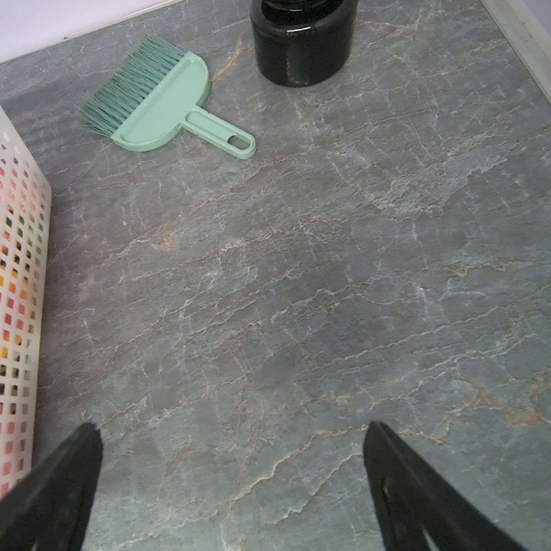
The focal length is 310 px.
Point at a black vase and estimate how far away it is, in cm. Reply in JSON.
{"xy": [302, 31], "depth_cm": 24.7}
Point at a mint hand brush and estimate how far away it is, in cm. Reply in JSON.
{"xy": [143, 106], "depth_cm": 30.9}
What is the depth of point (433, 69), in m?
0.26
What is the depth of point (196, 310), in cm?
23.3
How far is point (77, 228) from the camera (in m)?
0.28
